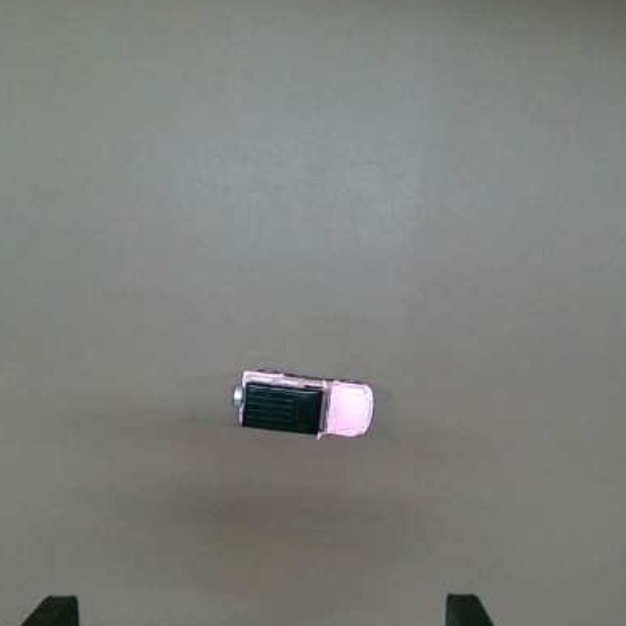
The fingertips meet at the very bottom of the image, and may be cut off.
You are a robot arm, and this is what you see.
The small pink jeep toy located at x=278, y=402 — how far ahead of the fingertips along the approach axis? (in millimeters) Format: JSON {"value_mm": 406}
